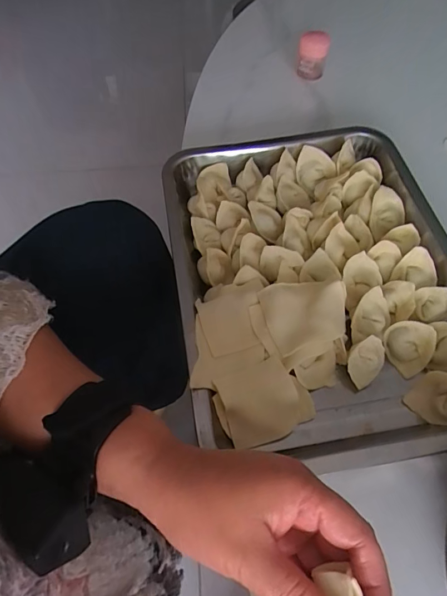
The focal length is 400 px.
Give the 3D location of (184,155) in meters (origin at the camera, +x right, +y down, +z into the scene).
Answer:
(-0.043, -0.157, 0.440)

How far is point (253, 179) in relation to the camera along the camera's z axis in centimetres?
44.3

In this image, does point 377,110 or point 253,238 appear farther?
point 377,110

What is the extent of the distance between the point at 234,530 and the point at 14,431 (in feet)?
0.46

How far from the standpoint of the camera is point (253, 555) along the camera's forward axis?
0.588ft

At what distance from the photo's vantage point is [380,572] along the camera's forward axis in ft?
0.60

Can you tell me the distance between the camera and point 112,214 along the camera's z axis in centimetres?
38.1

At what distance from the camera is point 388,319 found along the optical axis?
0.35 meters

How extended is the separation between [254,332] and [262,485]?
0.507 feet

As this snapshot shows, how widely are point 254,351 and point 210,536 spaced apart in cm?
16.3

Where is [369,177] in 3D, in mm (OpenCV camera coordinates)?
(154, -127, 419)

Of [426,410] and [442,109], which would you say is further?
[442,109]

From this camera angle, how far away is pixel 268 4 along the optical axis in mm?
655

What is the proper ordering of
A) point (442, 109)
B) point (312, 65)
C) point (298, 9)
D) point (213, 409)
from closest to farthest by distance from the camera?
point (213, 409)
point (312, 65)
point (298, 9)
point (442, 109)

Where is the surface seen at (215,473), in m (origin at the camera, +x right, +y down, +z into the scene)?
(-0.004, 0.087, 0.197)

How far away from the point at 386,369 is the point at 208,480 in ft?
0.72

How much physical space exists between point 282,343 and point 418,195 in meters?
0.22

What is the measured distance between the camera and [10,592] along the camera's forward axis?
0.593 feet

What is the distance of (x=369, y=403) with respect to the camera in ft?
1.10

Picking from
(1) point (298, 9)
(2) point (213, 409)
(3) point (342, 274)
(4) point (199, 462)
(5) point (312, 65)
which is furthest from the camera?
(1) point (298, 9)

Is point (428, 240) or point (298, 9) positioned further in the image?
point (298, 9)

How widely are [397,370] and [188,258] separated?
219 mm

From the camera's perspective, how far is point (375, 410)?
33.0 cm
